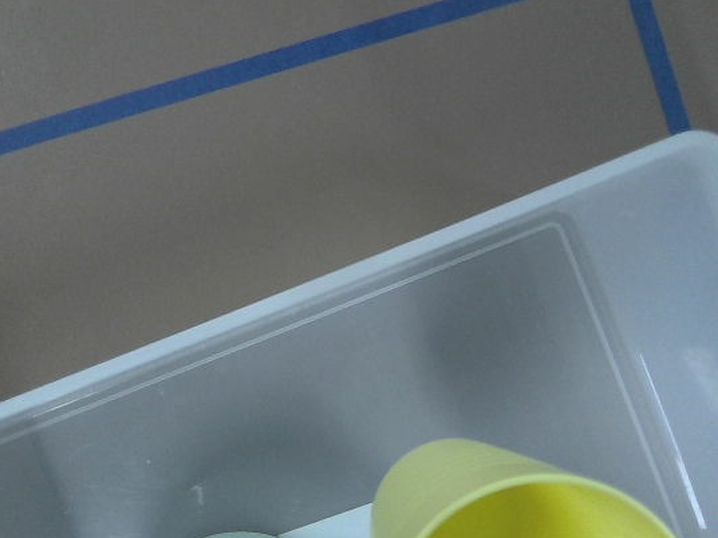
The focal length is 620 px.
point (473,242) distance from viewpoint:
10.7 in
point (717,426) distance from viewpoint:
11.0 in
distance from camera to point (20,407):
6.5 in
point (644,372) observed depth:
10.9 in
